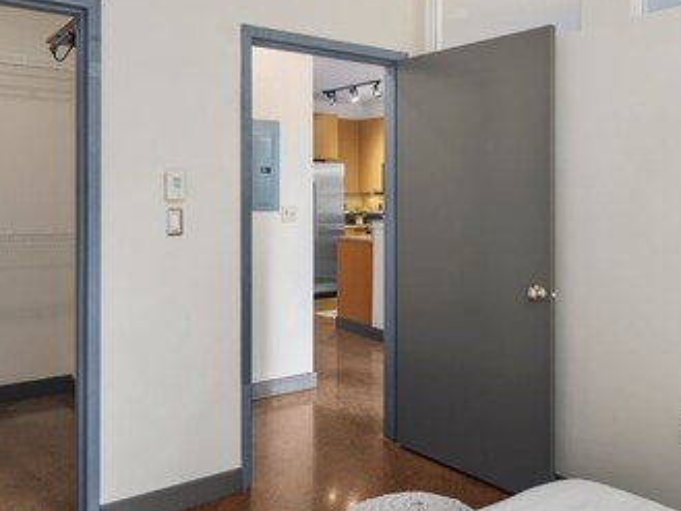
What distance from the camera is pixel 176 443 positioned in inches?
113

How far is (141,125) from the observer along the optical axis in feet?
8.82

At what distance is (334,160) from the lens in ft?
28.7

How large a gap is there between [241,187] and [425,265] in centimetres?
105

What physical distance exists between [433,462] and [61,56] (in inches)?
131

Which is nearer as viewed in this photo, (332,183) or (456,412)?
(456,412)

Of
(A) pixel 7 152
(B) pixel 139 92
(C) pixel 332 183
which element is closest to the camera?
(B) pixel 139 92

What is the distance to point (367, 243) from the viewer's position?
6259 millimetres

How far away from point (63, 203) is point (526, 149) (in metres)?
3.03

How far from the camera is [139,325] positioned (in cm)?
274

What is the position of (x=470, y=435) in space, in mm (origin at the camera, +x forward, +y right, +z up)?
(3257, 614, -853)

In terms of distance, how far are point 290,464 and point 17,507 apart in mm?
1246

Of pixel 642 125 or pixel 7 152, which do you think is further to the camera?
pixel 7 152

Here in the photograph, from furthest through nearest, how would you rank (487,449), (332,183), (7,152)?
(332,183) → (7,152) → (487,449)

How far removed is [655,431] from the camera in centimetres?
269

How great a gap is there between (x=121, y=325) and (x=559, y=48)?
2.18 m

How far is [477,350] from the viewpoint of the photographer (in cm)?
322

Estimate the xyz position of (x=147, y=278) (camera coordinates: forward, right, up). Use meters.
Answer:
(2.75, -0.79, -0.09)

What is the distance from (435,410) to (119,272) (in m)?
1.71

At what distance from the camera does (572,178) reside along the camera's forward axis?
2.94m

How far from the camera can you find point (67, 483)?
3.12 meters

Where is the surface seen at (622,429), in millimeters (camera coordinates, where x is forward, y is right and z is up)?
(2811, 1138, -705)

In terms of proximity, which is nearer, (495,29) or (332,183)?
(495,29)
